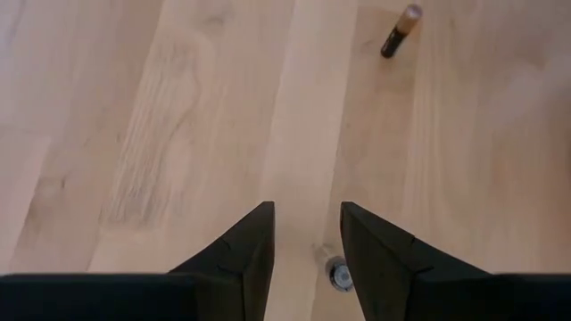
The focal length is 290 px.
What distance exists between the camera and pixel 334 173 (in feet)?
0.618

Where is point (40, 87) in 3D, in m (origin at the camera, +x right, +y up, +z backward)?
(-0.167, 0.051, -0.193)

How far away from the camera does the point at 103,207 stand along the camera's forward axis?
0.596ft

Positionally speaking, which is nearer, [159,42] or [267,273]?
[267,273]

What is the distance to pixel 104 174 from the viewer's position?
0.607 ft

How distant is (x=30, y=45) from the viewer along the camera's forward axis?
0.197 meters

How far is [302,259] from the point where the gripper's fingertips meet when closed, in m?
0.081

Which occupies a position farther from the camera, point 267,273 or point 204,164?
point 204,164

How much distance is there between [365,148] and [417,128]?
38 mm

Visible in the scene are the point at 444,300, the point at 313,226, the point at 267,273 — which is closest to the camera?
the point at 444,300

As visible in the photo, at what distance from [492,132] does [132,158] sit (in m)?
0.241

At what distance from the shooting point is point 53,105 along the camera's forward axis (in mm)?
191

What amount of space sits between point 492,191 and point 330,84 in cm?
12.8

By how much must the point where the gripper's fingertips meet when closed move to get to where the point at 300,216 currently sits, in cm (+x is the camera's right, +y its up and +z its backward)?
(-0.2, -1.4, -7.4)

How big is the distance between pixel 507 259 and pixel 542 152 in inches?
3.04

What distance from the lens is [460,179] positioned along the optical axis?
0.190 metres

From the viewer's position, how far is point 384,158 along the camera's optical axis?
0.626ft

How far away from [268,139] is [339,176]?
2.06 inches

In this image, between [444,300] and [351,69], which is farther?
[351,69]

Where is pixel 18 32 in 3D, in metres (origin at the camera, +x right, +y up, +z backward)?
(-0.186, 0.091, -0.198)

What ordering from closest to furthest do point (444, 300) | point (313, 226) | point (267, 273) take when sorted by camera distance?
point (444, 300) < point (267, 273) < point (313, 226)

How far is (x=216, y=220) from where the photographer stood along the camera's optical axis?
0.182 metres

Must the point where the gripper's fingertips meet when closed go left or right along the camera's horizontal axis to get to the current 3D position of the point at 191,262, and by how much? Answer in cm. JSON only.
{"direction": "left", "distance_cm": 3.1}

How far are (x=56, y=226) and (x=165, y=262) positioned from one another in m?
0.073

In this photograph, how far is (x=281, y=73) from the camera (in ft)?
0.650

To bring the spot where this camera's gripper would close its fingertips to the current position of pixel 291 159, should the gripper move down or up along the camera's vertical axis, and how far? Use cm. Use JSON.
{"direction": "up", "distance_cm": 2.2}

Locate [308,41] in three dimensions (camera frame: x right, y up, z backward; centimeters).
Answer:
(1.4, 8.6, -20.2)
